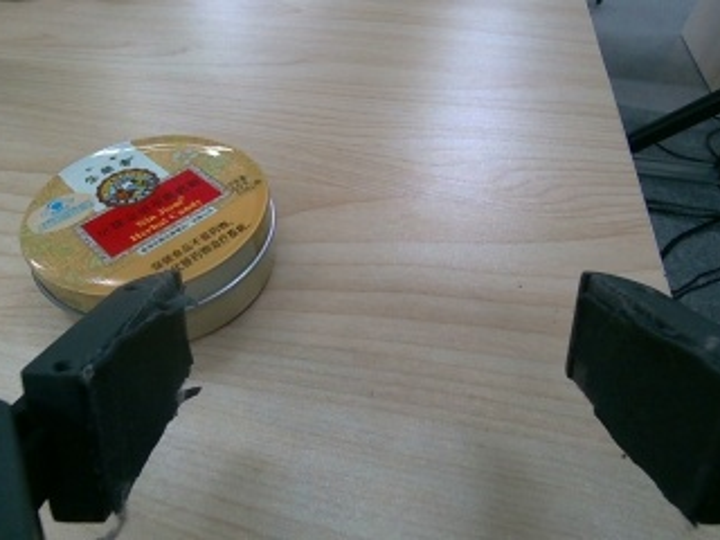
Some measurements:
What's the depth of the round tin at column 149, row 228 in this frame (millimeters)? No need to be exact. Spell it out.
one hundred thirty-two millimetres

Are the camera and pixel column 453, row 500 separated by more than 200 millimetres? True or false?
false

Not the pixel distance, the real one: how far is the round tin at column 149, row 228 from the desk at column 426, row 136 (millimeters)? No need to be exact. Spell it out.
one hundred twenty-two millimetres

Tell which is farther away: pixel column 655, row 48 or the desk at column 426, row 136.
pixel column 655, row 48

Could you estimate how much farther pixel column 289, row 118 is from the camera than pixel column 554, row 365 (millimeters)? No need to be exact. Spell it out.
seventy-eight millimetres

What's the distance to pixel column 295, row 41 from the camera position (millimeters)? No need to be exact. Spell it out.
two hundred sixty-three millimetres

How far away does pixel column 277, row 457 sit from the point where this was shot (millimeters)? No need to be exact. Spell it out.
one hundred sixteen millimetres

Can you measure pixel column 289, row 118 to pixel column 277, row 457 (millimeters)? No need to be exact. Spell it out.
one hundred forty-eight millimetres

